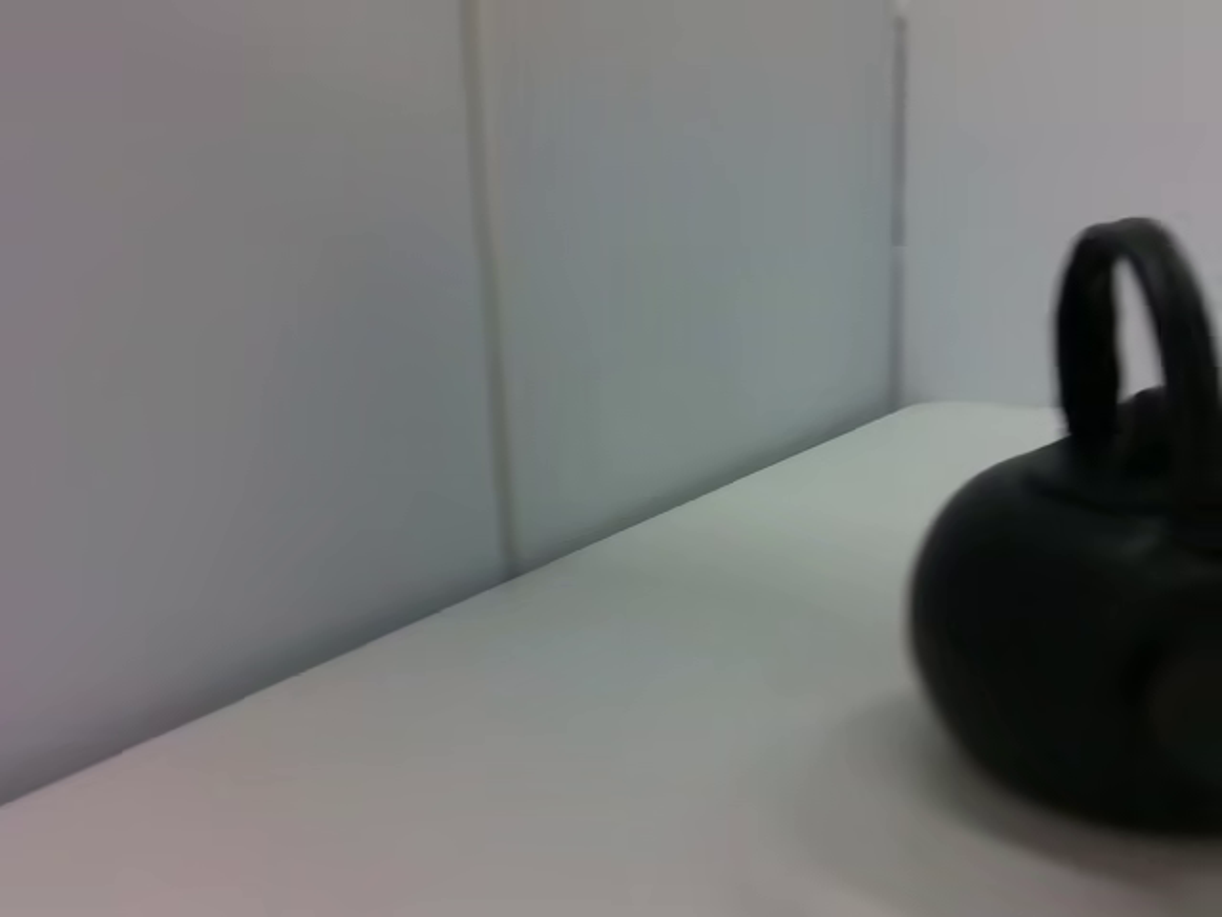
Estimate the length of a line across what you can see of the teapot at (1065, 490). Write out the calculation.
True span ≈ 15.0 cm
Edges: (1065, 264), (1065, 810)
Apparent span = 810 − 264 = 546 px
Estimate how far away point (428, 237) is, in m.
0.489
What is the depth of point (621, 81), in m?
0.569
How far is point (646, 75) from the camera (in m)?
0.583
